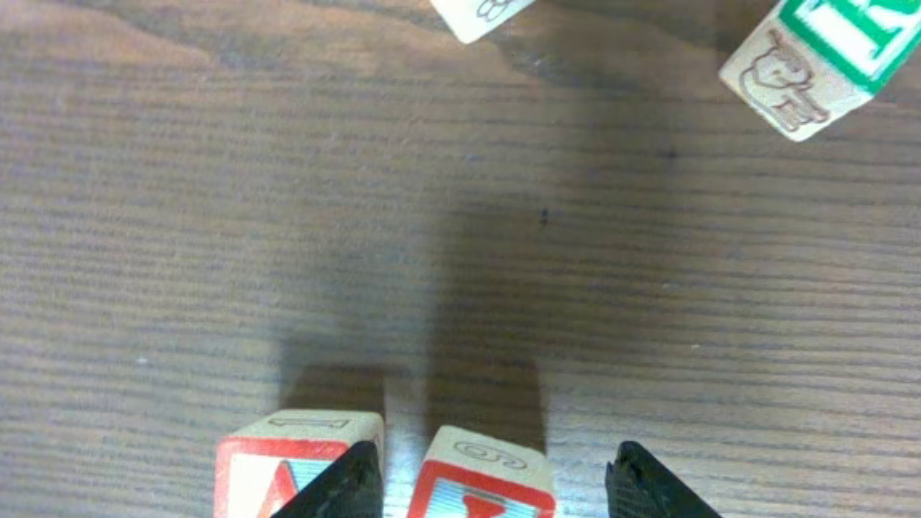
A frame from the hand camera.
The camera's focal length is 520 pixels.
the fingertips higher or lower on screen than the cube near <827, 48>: lower
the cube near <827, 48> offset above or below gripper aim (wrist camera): 70 millimeters up
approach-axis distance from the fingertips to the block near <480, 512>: 7 millimeters
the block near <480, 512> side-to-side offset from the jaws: 1 millimeter left
